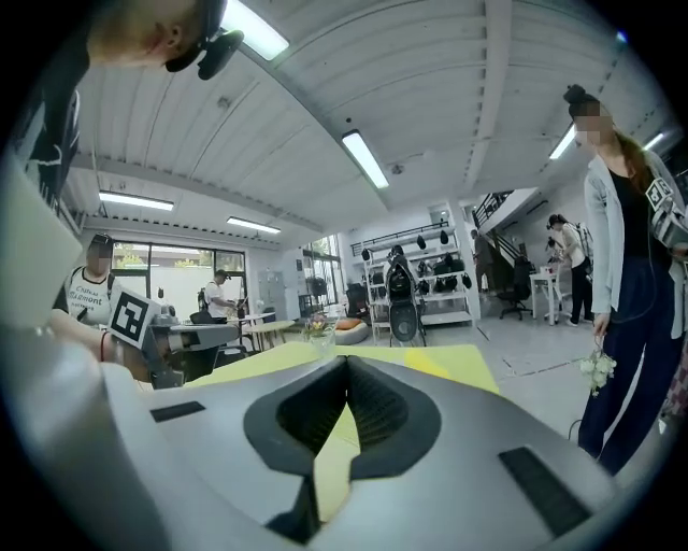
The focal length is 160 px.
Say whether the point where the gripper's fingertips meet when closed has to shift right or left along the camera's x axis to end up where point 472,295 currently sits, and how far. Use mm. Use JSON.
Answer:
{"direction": "right", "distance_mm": 2465}

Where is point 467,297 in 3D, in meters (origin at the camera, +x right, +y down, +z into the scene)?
(2.380, 0.422, 2.738)

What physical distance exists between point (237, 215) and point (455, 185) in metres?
4.89

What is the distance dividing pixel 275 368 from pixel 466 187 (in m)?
4.33

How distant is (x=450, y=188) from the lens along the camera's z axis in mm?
2976

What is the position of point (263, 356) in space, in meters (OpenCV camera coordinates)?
(-0.339, 0.333, 0.585)

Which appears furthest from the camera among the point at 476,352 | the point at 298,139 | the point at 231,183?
the point at 231,183

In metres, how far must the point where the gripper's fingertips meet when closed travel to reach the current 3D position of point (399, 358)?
0.42

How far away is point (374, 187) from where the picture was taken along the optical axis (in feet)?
9.11

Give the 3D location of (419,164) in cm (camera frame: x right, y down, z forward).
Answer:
(126.5, -192.2, 231.1)

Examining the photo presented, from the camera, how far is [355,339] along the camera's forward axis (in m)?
2.85

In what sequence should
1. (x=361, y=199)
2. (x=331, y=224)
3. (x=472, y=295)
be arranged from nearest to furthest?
(x=472, y=295) → (x=361, y=199) → (x=331, y=224)

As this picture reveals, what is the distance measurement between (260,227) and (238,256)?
197.4 cm

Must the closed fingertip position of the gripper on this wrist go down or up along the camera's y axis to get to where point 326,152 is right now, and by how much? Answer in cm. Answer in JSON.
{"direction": "up", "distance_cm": 177.6}

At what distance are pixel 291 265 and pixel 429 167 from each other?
4863 mm

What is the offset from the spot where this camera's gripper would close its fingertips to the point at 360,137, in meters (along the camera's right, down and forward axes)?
(0.158, -1.495, 1.266)

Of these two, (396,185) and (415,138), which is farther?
(396,185)

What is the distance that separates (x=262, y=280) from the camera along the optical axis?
432.4 centimetres

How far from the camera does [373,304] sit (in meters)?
3.18

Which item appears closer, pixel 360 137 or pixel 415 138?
pixel 360 137

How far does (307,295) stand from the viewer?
549.1cm

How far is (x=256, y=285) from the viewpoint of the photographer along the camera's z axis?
14.797 feet

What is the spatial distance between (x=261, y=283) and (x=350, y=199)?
327.1 centimetres

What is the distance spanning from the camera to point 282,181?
2.37 metres

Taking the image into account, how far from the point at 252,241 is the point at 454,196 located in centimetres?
544.8

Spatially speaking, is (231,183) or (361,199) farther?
(361,199)

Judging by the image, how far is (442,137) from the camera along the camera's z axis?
1.69 metres
